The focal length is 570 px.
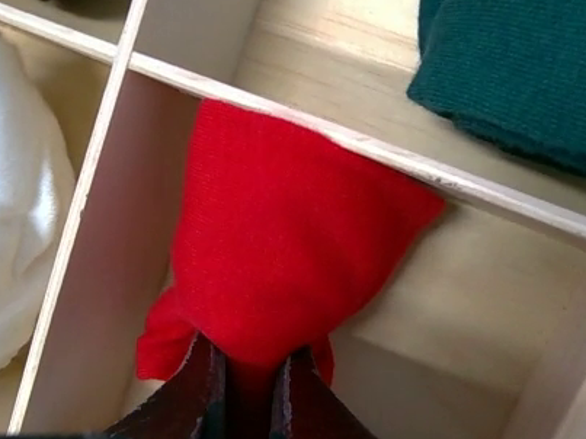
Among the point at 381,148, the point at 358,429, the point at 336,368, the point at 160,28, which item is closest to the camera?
the point at 358,429

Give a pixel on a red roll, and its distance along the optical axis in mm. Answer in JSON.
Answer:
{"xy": [282, 231], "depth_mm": 115}

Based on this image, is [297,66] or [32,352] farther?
[297,66]

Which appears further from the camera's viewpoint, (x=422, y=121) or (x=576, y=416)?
(x=422, y=121)

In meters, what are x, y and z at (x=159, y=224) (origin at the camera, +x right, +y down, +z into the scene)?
(-0.038, 0.002, 0.162)

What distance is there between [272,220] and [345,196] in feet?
0.050

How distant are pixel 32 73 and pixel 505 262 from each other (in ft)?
0.504

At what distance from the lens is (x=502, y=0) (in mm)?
95

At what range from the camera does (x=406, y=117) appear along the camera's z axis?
0.146 metres

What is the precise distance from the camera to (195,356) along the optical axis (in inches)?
4.50

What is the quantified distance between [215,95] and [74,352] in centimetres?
7.8

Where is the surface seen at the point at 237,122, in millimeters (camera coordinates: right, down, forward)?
(-11, -20, 120)

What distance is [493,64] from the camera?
0.311 ft

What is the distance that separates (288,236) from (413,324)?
5.1 cm

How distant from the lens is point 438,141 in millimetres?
143

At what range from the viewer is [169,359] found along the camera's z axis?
0.135 meters

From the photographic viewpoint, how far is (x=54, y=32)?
127mm

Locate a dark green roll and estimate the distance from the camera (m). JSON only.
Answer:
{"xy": [566, 29], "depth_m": 0.088}

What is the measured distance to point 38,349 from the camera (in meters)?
0.135
